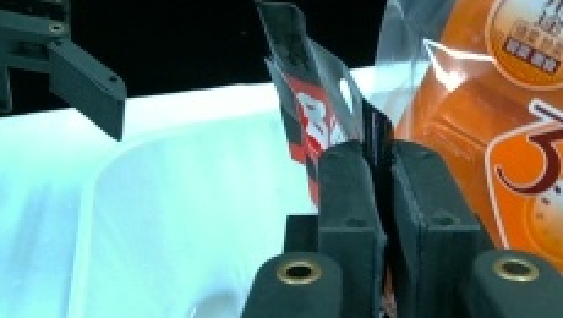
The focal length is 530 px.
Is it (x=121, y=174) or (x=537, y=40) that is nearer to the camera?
(x=537, y=40)

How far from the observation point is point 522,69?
160mm

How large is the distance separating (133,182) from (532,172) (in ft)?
0.449

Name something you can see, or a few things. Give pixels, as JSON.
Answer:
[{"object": "red packet", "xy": [312, 118]}]

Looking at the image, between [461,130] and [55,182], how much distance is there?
0.245m

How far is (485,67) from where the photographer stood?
0.546ft

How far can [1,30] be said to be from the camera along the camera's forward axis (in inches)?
8.73

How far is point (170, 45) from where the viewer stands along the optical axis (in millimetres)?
1024

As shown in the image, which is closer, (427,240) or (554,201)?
(427,240)

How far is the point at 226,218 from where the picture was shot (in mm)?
227

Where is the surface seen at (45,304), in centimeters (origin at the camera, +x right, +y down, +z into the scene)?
(-10.9, 6.8, 26.0)

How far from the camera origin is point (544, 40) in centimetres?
15.4

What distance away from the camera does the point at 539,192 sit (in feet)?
0.530

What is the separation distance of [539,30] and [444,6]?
32 mm

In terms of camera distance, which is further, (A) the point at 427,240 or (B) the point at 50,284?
(B) the point at 50,284

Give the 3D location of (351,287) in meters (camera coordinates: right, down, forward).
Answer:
(0.010, 0.019, 0.077)

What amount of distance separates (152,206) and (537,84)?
0.143 m

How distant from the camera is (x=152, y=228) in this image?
0.211 m
